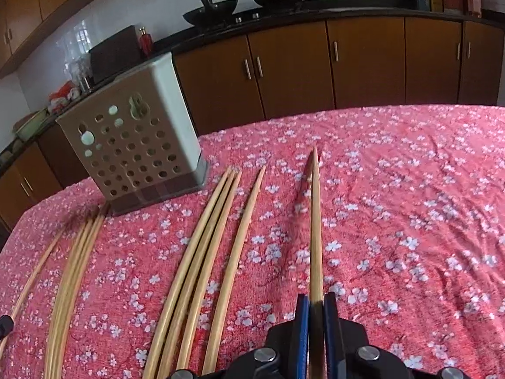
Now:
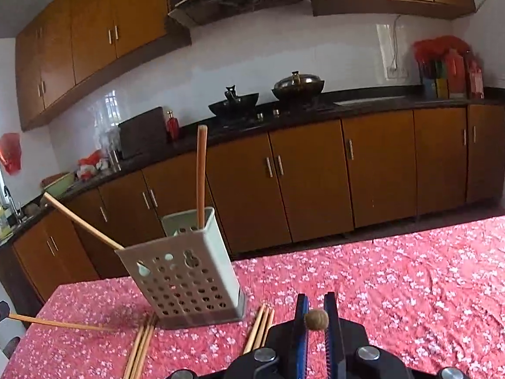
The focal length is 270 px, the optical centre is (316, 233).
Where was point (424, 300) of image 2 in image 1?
[429, 162]
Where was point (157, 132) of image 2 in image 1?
[130, 51]
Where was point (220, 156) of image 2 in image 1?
[195, 62]
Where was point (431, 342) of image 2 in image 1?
[446, 205]
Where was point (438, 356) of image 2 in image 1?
[457, 221]
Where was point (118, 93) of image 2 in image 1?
[88, 21]
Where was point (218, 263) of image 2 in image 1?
[170, 109]
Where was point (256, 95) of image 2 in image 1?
[235, 1]
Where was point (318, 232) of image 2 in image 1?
hidden
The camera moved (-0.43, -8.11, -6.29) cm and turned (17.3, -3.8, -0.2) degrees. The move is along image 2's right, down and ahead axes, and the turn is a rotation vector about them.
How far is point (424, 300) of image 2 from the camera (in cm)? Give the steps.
Same point in image 1: (429, 162)
Lens distortion: too large to triangulate
Depth by eye ~ 32.2 cm
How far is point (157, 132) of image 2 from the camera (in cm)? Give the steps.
Same point in image 1: (130, 51)
Lens distortion: too large to triangulate
Depth by eye ~ 161.4 cm
